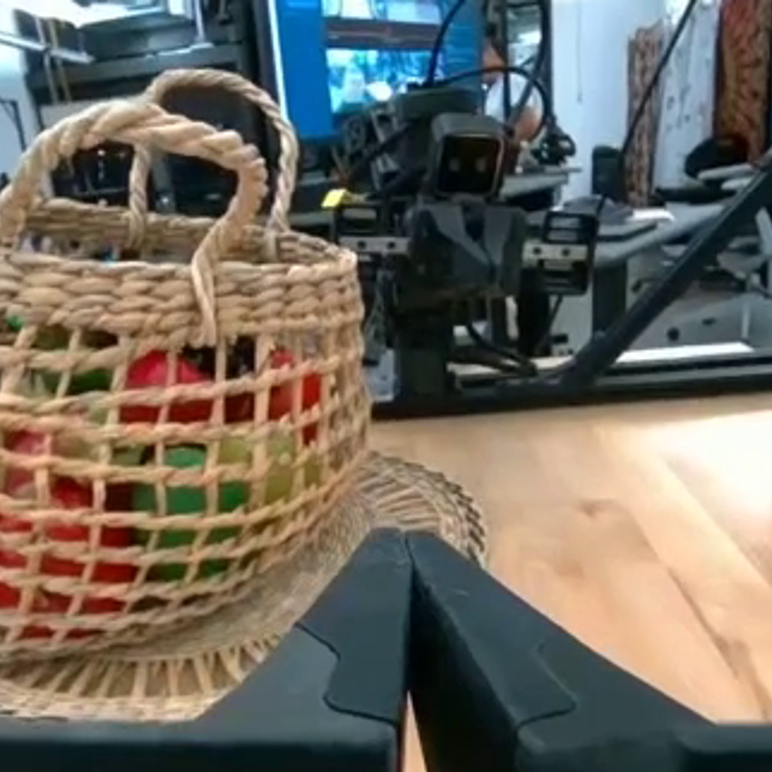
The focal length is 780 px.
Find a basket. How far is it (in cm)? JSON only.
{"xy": [34, 552], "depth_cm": 35.9}
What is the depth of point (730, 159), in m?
4.136
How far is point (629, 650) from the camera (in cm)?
37.9
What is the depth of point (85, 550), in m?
0.363
